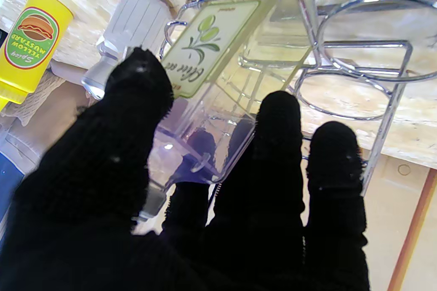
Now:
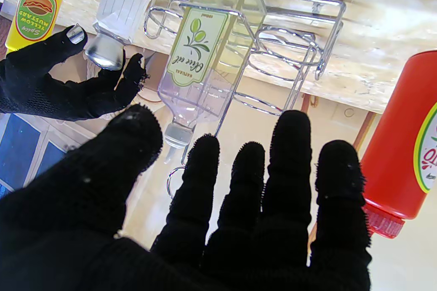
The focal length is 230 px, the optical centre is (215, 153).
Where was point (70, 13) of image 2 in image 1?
[78, 48]
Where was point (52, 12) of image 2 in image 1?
[52, 39]
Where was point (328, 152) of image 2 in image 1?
on the gripper
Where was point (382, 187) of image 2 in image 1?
out of view
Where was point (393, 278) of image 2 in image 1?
out of view
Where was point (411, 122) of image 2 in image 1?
out of view
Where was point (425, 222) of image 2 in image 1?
out of view
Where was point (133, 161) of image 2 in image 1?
on the gripper
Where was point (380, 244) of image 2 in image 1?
out of view
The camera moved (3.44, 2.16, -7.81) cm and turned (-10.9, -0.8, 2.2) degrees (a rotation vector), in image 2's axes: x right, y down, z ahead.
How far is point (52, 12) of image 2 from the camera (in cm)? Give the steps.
Same point in image 1: (52, 39)
Lens distortion: small
Corrected for the turn = (52, 39) rotated by (10.9, 0.8, -2.2) degrees = (32, -13)
Parallax in y = -13 - 12 = -25 px
Pixels from centre = -13 - 153 = -166 px
Depth = (focal length * move down - pixels from centre * move ahead) / parallax = (230 * 2.16 - (-166) * (-7.81)) / (-25) = (496.8 - 1296.46) / (-25) = -799.66 / (-25) = 32.0 cm
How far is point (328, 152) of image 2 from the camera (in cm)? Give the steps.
Same point in image 1: it moves with the camera, so can't triangulate
Depth ≈ 10.3 cm
